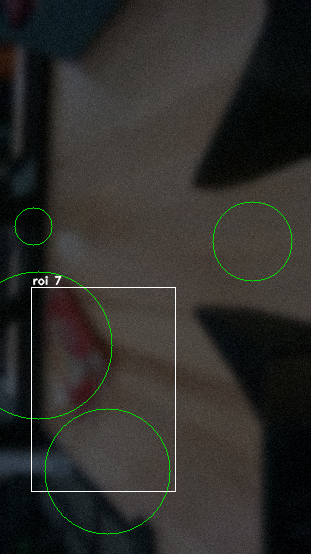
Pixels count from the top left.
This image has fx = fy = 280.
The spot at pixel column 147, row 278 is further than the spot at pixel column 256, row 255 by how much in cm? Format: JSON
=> {"answer_cm": 8.1}
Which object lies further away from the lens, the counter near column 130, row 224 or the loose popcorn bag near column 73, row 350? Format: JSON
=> {"answer": "loose popcorn bag"}
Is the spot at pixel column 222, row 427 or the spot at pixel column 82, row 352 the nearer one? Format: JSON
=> {"answer": "spot at pixel column 222, row 427"}
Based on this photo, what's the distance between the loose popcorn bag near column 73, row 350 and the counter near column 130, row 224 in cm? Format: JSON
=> {"answer_cm": 17.2}
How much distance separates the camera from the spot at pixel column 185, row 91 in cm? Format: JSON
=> {"answer_cm": 24.0}
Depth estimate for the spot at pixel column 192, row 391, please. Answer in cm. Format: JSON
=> {"answer_cm": 23.1}
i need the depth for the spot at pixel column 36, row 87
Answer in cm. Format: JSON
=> {"answer_cm": 44.1}
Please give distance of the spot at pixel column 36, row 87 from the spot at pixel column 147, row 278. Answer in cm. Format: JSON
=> {"answer_cm": 39.0}
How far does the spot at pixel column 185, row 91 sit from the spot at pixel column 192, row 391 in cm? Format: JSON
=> {"answer_cm": 25.5}
